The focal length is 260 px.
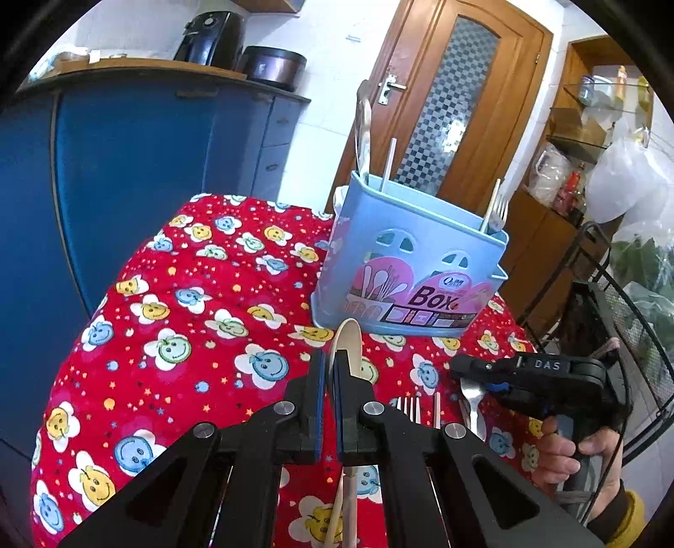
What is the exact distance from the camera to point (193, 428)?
0.213ft

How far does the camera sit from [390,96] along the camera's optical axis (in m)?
1.014

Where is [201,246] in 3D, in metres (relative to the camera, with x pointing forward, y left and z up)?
(0.292, 0.161, 0.053)

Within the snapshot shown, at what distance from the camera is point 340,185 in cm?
134.5

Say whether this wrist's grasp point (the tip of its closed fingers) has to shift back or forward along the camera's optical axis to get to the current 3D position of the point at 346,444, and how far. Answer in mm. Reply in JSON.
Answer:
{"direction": "back", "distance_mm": 61}

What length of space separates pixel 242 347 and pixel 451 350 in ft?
0.690

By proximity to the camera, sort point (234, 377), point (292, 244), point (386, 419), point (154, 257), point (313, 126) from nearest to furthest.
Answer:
point (386, 419)
point (234, 377)
point (154, 257)
point (292, 244)
point (313, 126)

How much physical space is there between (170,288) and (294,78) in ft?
3.769

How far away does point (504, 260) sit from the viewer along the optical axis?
1.024 m

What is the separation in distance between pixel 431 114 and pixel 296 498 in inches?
57.67

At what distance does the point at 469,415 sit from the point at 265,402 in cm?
17.8

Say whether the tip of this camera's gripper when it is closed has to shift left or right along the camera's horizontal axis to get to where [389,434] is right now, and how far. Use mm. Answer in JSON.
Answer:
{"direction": "right", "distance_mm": 17}

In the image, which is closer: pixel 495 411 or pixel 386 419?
pixel 386 419

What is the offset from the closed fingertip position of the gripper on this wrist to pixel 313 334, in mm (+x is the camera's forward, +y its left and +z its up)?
(93, 16, -5)

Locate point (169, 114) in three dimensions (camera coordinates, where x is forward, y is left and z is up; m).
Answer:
(0.387, 0.351, 0.378)

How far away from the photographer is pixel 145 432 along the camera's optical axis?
115mm

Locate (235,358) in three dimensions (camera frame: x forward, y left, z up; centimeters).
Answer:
(17.8, 7.1, -5.1)

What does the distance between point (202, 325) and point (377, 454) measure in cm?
18.2

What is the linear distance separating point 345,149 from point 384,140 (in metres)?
0.213

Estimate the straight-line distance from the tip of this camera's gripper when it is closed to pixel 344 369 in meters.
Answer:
0.027

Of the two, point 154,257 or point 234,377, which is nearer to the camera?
point 234,377

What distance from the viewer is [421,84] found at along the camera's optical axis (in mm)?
943

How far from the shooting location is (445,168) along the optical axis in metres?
1.194

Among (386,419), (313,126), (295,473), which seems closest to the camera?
(386,419)

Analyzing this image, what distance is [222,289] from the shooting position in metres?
0.250

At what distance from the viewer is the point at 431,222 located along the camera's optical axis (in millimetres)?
180

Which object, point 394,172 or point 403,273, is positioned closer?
point 403,273
